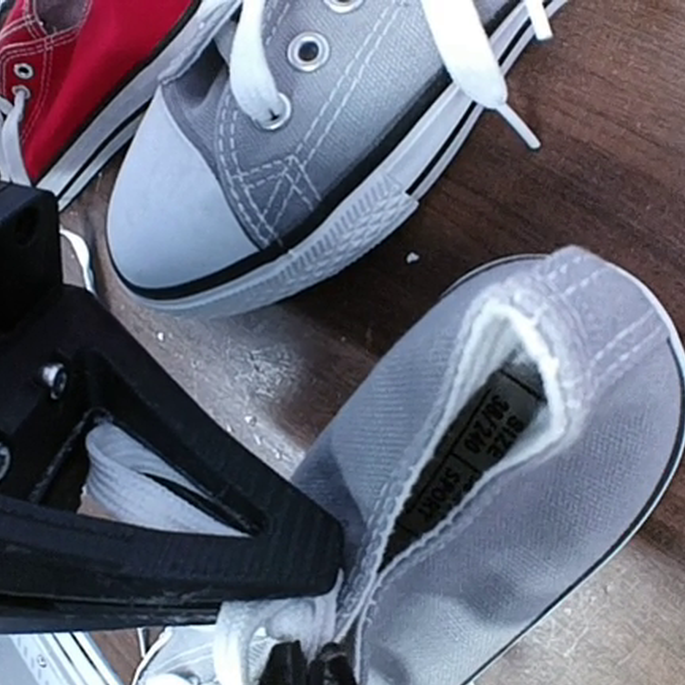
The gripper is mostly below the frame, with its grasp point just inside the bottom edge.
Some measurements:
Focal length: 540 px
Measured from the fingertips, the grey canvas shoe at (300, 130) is 4 inches away.
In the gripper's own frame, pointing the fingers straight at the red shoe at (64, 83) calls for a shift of 4 inches left and 5 inches up.
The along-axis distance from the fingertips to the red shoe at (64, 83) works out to 6 inches.
